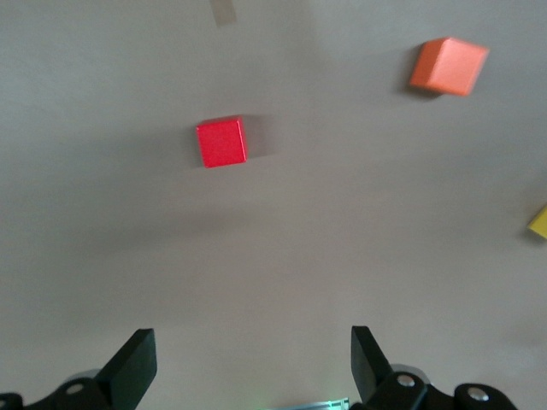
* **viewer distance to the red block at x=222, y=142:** 37.0 cm.
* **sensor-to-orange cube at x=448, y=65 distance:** 35.0 cm.
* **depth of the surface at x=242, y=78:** 38.8 cm.
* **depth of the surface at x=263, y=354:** 55.2 cm.
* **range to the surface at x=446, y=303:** 53.3 cm.
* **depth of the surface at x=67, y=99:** 38.5 cm.
